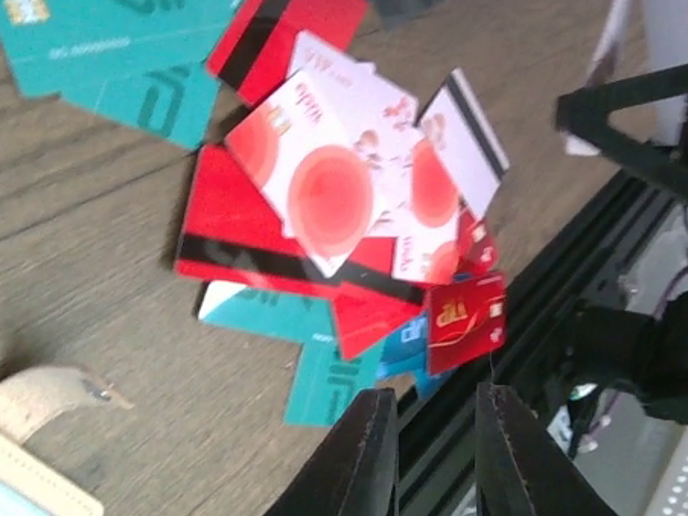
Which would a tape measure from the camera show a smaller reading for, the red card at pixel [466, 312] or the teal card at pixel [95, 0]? the teal card
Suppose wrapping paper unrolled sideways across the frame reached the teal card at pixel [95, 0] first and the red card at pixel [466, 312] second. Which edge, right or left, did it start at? left
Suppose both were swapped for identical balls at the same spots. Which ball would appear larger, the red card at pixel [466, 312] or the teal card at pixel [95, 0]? the teal card
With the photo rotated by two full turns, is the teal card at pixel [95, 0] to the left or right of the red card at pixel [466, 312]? left
